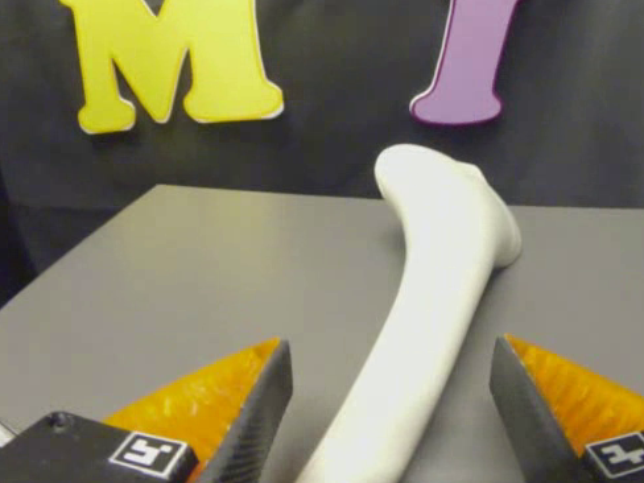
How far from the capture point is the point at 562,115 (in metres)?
0.53

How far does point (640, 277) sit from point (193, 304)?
0.871 ft

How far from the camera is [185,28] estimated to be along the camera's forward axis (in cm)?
49.8

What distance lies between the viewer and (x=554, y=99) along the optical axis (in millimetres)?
522

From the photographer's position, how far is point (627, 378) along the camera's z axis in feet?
0.48

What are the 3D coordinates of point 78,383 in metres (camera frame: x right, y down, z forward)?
(-0.131, 0.090, 0.183)

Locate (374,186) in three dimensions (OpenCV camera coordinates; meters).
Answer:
(0.078, -0.095, 0.636)

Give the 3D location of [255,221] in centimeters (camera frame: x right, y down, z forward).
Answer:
(-5.1, -1.7, 32.3)

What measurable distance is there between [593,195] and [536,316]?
49.7 cm

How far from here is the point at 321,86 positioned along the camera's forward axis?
549mm

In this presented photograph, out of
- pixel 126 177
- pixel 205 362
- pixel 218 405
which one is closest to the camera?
pixel 218 405

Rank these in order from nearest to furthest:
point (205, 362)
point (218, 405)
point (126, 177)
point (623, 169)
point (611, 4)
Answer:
point (218, 405) → point (205, 362) → point (611, 4) → point (623, 169) → point (126, 177)

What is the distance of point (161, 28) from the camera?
1.630 ft

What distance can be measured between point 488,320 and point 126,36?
0.61 metres

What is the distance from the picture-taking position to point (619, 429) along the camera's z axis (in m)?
0.08

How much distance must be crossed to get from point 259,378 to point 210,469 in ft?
0.16

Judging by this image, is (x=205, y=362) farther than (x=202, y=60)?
No

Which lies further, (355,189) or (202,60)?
(355,189)

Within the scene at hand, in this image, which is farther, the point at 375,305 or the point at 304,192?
the point at 304,192

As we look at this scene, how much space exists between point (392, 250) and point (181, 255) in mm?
145

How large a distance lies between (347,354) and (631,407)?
13.0 cm

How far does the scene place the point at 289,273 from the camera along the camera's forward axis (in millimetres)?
258

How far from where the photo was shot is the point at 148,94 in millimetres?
556
